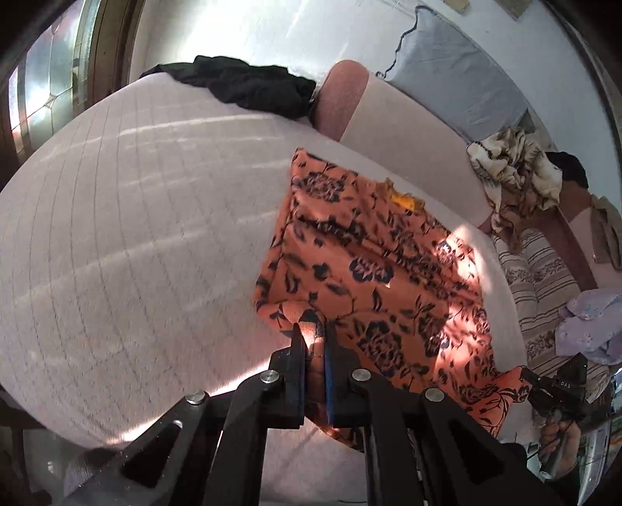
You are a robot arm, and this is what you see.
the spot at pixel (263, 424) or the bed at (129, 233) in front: The spot at pixel (263, 424).
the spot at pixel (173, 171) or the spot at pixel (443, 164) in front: The spot at pixel (173, 171).
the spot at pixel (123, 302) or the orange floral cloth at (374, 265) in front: The spot at pixel (123, 302).
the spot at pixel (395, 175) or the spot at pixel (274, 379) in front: The spot at pixel (274, 379).
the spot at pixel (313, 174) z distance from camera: 37.1 cm.
